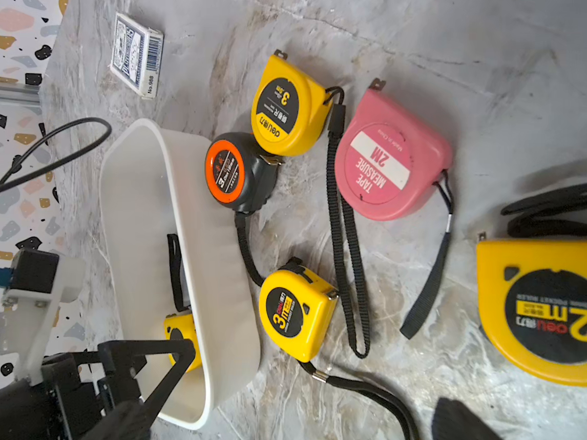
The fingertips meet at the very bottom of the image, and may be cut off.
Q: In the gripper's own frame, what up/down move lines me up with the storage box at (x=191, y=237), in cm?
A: down: 4.0 cm
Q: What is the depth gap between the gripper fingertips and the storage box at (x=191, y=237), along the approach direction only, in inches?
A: 6.6 in
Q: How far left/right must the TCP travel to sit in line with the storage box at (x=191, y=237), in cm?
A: left: 7.9 cm
